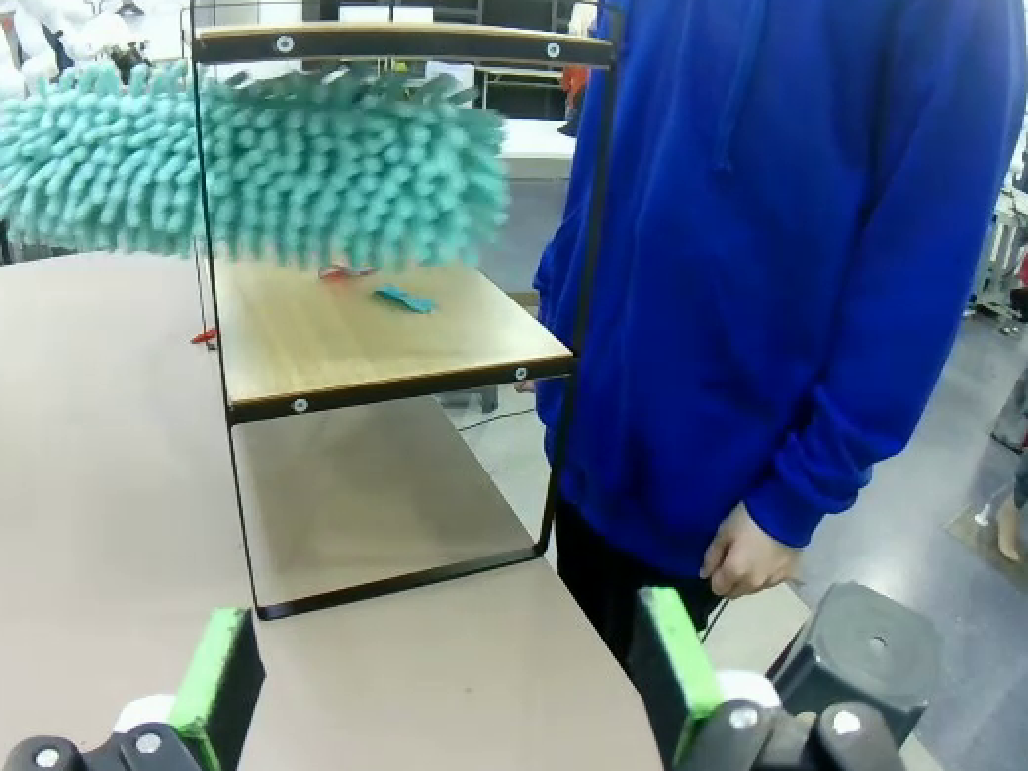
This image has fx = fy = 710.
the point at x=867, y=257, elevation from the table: 0.240 m.
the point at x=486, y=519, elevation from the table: 0.000 m.
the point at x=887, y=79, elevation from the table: 0.358 m.
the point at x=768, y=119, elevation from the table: 0.311 m.
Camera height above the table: 0.348 m.
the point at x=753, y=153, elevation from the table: 0.285 m.
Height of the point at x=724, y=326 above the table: 0.160 m.
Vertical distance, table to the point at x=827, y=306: 0.197 m.
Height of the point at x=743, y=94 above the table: 0.324 m.
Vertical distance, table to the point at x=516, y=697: 0.000 m.
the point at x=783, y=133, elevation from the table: 0.304 m.
